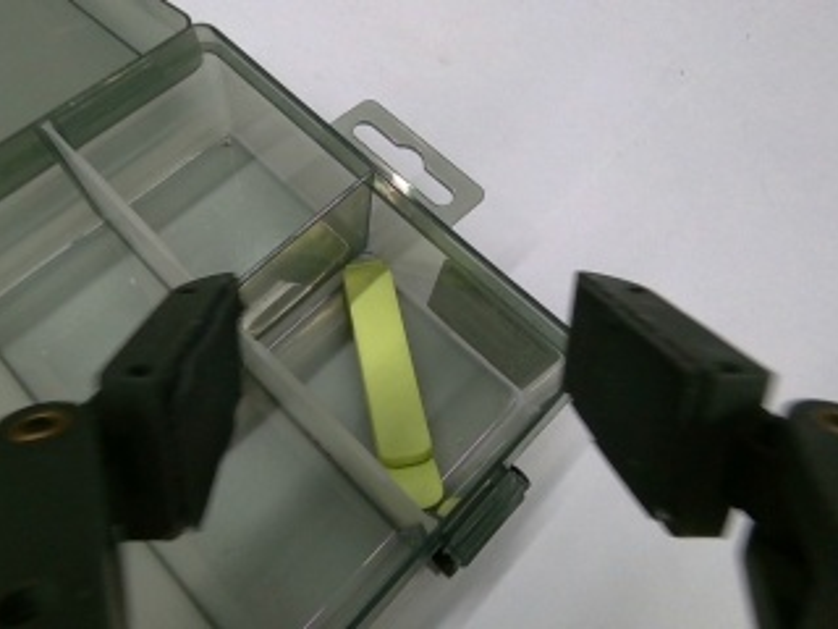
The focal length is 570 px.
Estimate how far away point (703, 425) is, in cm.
6.7
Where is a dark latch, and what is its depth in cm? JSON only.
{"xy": [480, 517], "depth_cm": 11.3}
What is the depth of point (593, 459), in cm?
15.0
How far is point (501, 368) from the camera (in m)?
0.152
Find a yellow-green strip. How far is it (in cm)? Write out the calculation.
Location: (388, 376)
Endpoints: (364, 391), (415, 379)
Span in pixels = sqrt((415 - 364)^2 + (391 - 379)^2) = 52 px
True span: about 1.3 cm
Distance = focal length * true span / span in pixels = 570 * 1.3 / 52 = 14.2 cm
